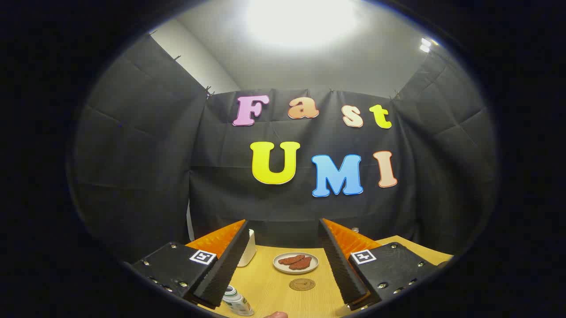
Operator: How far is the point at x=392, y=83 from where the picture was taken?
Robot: 148.2 centimeters
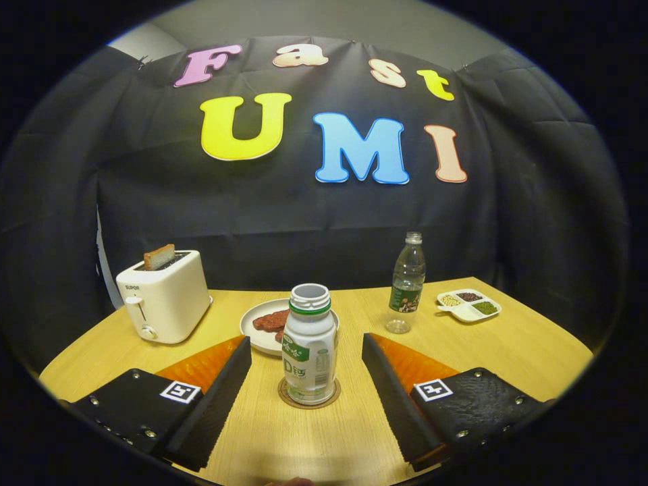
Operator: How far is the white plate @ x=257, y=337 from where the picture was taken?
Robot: 36.1 centimeters
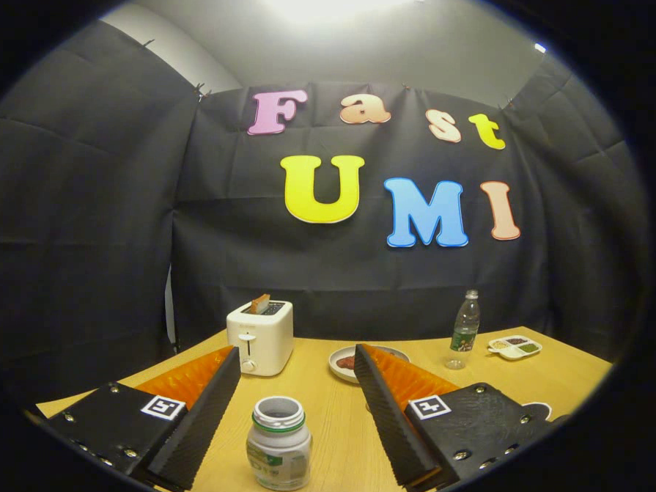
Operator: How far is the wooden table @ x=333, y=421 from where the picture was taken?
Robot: 29.7 centimeters
